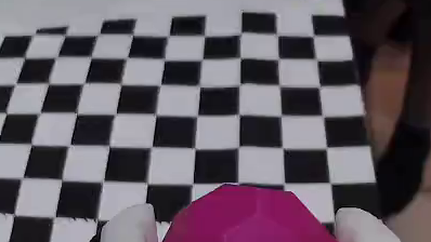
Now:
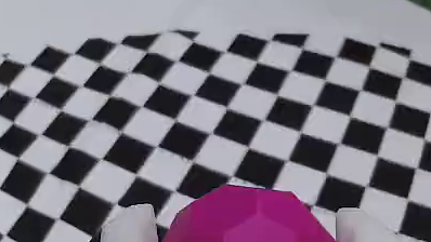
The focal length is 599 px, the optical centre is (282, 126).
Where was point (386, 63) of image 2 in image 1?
[43, 48]
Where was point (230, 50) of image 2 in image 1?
out of view
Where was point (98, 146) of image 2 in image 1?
out of view
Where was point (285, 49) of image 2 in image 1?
out of view
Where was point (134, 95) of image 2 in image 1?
out of view
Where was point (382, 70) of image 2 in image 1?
[39, 56]
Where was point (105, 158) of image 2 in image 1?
out of view
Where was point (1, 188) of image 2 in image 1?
out of view
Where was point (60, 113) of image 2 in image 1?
out of view
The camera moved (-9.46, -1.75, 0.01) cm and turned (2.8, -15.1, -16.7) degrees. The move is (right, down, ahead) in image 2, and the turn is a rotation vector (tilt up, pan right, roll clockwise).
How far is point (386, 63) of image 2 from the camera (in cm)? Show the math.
Match in image 1: (43, 48)
Lens distortion: too large to triangulate
Depth ≈ 33.8 cm
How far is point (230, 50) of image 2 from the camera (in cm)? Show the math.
Match in image 1: out of view, so can't triangulate
Depth ≈ 33.7 cm
